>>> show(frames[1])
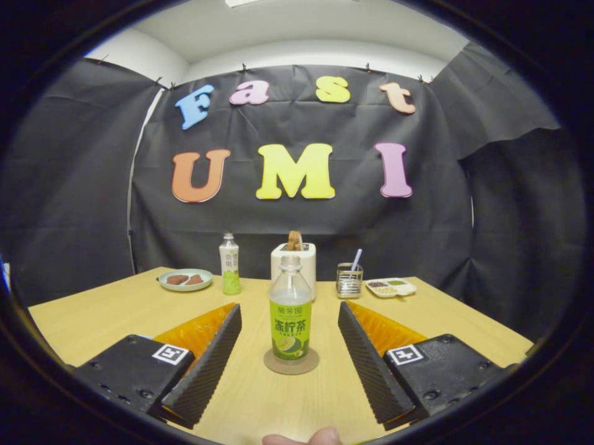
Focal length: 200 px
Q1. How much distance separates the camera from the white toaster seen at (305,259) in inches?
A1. 20.3

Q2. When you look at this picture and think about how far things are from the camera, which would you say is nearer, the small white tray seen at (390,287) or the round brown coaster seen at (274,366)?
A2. round brown coaster

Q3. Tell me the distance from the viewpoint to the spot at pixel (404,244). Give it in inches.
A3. 30.1

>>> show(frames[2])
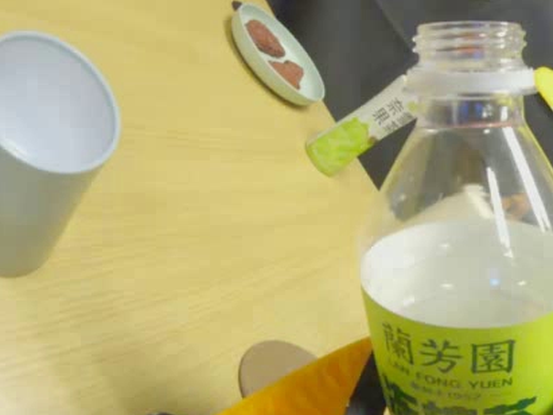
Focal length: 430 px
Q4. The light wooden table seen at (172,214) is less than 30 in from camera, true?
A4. Yes.

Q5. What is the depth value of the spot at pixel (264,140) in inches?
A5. 22.9

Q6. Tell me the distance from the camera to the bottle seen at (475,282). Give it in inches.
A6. 3.4

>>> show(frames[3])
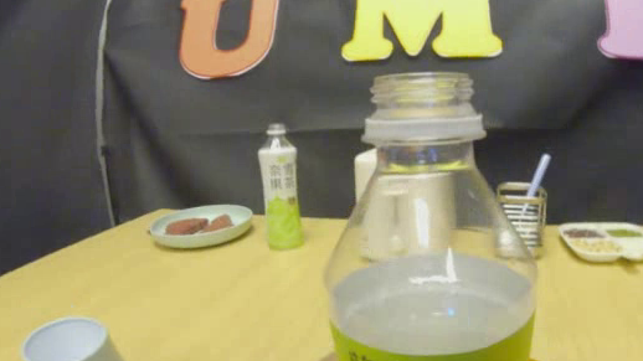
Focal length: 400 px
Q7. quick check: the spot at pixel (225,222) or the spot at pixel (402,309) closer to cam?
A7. spot at pixel (402,309)

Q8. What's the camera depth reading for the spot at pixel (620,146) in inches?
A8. 24.2

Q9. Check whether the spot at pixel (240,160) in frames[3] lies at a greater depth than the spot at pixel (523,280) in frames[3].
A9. Yes.

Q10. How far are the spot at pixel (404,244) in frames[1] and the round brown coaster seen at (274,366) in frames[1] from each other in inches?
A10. 29.3

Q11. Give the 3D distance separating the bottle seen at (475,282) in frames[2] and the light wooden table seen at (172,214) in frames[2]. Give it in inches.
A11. 11.9

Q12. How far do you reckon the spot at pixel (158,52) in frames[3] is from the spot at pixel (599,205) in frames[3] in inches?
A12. 46.1

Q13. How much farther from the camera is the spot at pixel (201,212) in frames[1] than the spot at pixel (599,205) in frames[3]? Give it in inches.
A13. 7.1

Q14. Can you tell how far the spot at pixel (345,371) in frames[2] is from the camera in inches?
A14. 5.0

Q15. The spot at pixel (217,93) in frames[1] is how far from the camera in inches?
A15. 33.3

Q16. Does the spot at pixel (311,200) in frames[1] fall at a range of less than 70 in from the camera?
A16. Yes.

